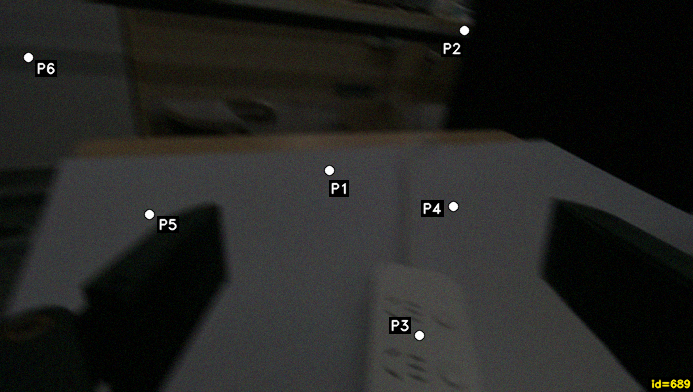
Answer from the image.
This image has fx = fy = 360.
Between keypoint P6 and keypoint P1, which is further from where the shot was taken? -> Keypoint P6.
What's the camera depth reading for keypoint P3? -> 0.226 m.
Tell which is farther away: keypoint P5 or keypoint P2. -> Keypoint P2.
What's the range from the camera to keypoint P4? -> 0.436 m.
